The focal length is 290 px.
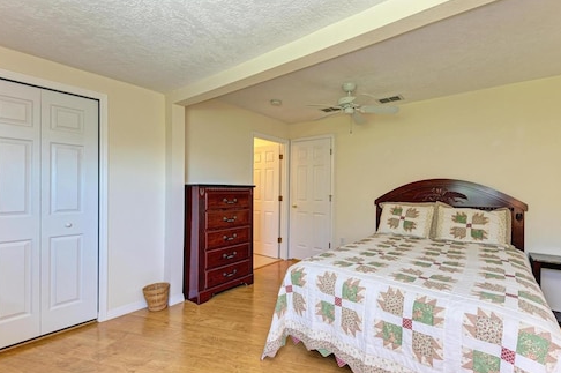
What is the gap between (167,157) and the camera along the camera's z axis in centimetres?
326

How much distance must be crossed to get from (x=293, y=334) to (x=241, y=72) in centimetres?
210

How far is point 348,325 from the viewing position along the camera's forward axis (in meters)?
1.84

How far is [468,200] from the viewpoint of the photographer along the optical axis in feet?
10.2

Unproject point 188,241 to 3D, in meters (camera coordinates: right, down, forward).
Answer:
(-1.01, 0.62, 3.33)

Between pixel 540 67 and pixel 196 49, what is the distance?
2.99m

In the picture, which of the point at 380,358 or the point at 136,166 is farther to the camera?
the point at 136,166

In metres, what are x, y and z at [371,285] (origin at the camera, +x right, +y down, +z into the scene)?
(0.58, 0.62, 1.77)

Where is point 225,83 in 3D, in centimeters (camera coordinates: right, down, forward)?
(-47, -90, 258)

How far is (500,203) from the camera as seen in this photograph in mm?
2925

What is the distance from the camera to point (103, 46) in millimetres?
2238

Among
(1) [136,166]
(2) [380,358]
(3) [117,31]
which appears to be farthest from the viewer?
(1) [136,166]

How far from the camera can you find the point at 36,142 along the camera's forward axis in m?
2.49

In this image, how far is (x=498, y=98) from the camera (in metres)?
2.97

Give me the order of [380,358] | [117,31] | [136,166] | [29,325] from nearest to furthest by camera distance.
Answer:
[380,358], [117,31], [29,325], [136,166]

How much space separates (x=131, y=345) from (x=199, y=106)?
8.44 ft

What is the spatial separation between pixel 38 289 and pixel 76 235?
487 millimetres

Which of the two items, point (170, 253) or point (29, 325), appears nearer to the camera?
point (29, 325)

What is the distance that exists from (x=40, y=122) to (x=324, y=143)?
3299 millimetres

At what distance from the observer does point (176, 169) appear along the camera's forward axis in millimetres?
3262

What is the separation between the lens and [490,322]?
1338 mm

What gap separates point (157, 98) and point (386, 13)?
8.33 ft

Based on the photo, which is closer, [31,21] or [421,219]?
[31,21]
